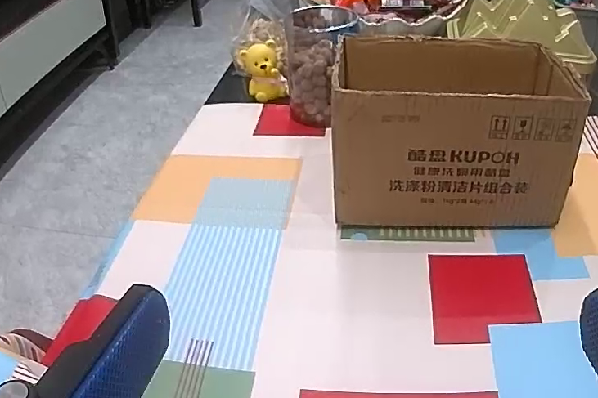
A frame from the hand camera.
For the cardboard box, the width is 227 millimeters.
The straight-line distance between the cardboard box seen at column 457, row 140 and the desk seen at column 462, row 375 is 198 millimeters.
